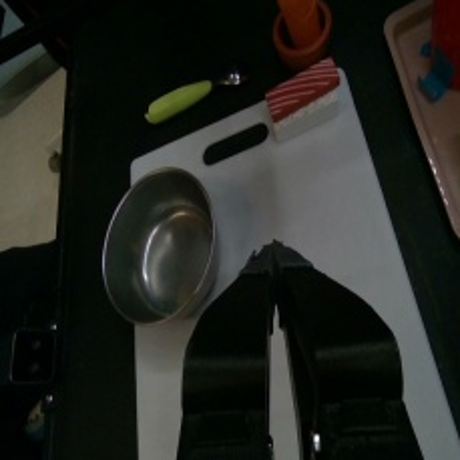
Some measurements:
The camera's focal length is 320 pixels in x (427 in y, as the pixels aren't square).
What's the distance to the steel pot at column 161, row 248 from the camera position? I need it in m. Approximately 0.34 m.
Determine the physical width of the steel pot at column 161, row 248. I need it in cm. Something like 11 cm.
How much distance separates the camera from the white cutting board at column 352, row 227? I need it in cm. About 30 cm from the camera.
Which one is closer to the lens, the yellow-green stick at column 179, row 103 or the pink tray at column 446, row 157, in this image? Should be the pink tray.
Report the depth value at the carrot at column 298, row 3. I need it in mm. It's roughly 313 mm from the lens.
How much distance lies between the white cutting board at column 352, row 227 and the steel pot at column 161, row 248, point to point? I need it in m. Somewhere around 0.20 m.
